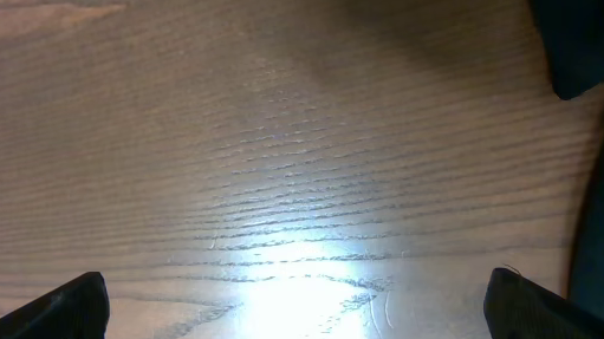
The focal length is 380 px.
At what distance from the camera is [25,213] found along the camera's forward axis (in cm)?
24.5

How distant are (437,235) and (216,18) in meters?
0.16

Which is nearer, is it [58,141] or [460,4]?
[460,4]

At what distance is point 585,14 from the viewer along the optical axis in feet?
0.52

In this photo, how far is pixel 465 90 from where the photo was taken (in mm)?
185

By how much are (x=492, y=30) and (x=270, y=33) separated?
0.11 metres

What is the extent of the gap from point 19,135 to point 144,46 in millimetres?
105

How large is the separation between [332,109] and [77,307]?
146mm

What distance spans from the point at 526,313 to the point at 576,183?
0.441ft

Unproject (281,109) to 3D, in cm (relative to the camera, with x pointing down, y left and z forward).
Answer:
(-3.2, 1.1, 20.3)

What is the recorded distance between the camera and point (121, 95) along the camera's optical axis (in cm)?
21.9

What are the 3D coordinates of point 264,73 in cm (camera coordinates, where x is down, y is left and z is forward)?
(-5.1, 2.0, 20.2)

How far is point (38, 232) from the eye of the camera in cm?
24.6

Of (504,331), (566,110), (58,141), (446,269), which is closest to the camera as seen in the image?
(504,331)

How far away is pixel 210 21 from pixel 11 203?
0.593 feet

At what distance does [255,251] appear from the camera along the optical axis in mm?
220

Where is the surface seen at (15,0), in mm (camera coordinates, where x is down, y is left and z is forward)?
(-101, 171, 221)

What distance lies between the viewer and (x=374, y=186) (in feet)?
0.66

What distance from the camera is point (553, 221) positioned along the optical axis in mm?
188

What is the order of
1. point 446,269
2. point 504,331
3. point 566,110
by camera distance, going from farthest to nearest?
point 446,269 > point 566,110 > point 504,331

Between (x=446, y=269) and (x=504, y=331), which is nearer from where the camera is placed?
(x=504, y=331)

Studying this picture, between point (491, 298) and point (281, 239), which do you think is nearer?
point (491, 298)

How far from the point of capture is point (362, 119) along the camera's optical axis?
0.20 meters
